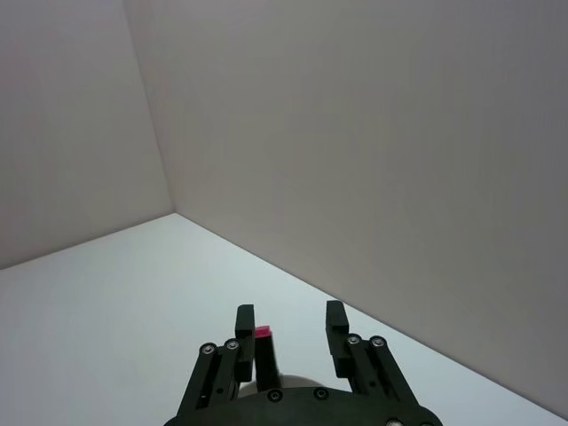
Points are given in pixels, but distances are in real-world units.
range pixel (122,142) to pixel (391,51) = 645 mm
pixel (122,142) vs pixel (336,311) farther = pixel (122,142)
pixel (428,381)/pixel (335,271) farther from lens = pixel (335,271)
